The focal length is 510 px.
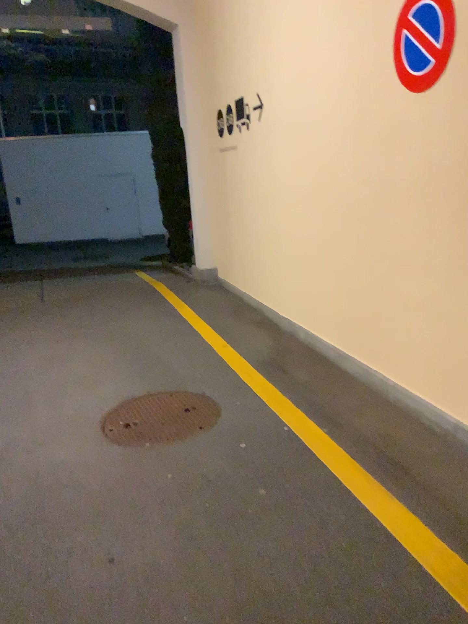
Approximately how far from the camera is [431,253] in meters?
2.70

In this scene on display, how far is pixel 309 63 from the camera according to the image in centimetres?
370

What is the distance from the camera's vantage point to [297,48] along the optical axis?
12.7 ft

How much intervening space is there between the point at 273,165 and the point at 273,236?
652mm

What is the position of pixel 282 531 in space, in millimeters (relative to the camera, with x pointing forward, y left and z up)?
(2146, -208, -943)

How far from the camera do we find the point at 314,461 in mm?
2646

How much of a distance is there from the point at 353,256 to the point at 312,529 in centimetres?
193

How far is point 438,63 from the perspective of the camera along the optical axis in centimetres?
244

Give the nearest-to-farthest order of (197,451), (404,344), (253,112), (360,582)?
(360,582)
(197,451)
(404,344)
(253,112)

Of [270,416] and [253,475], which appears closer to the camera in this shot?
[253,475]

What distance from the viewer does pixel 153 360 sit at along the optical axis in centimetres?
427

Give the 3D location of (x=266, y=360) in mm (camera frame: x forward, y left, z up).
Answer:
(4094, -261, -442)

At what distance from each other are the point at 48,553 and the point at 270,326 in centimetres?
316

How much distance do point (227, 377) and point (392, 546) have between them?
198 centimetres

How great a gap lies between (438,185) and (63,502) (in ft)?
7.86

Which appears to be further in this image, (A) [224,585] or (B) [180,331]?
(B) [180,331]

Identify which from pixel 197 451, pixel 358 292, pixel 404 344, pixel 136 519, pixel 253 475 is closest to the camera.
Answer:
pixel 136 519

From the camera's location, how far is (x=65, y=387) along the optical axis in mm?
3857

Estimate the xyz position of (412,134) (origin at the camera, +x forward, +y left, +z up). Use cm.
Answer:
(270, -94, 90)

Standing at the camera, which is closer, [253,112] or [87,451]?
[87,451]

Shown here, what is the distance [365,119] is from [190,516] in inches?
95.4

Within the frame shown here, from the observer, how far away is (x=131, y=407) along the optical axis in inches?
136

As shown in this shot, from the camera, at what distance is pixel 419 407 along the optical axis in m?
3.02
